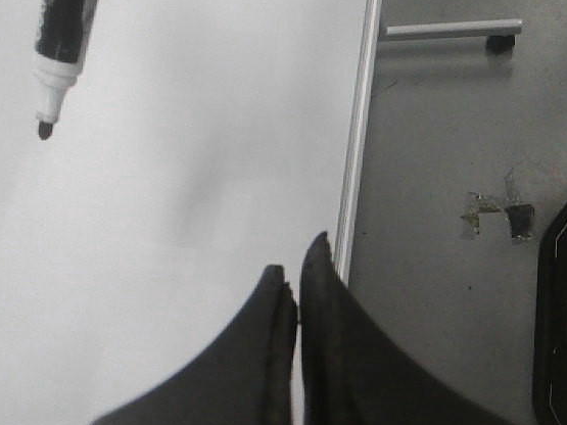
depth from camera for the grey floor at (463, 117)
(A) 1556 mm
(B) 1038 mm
(B) 1038 mm
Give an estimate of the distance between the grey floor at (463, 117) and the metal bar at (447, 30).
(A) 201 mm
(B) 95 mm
(A) 201 mm
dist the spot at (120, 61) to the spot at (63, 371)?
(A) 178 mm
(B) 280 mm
(A) 178 mm
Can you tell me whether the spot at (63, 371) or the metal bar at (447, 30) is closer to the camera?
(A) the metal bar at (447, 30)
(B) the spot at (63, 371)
(B) the spot at (63, 371)
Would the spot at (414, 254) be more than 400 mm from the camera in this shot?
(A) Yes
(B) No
(A) Yes
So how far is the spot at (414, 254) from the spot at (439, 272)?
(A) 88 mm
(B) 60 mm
(B) 60 mm
